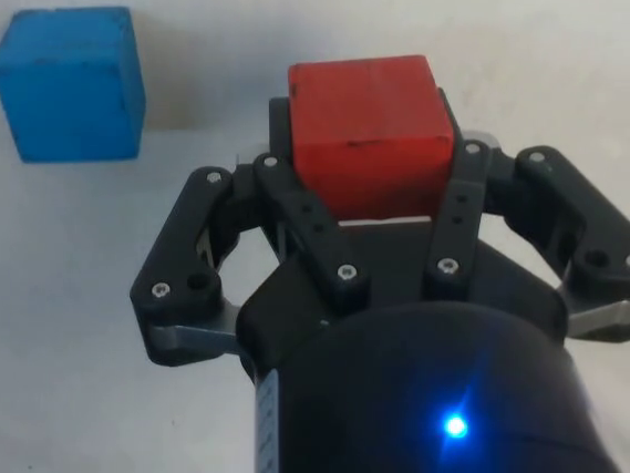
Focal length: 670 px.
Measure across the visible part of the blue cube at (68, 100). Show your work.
True size ≈ 6.6 cm
Edges: (65, 8), (71, 160)
Apparent size = sqrt((71 - 65)^2 + (160 - 8)^2) = 152 px
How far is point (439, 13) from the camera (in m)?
0.313
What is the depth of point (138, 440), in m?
0.532
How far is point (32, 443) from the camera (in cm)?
52.5
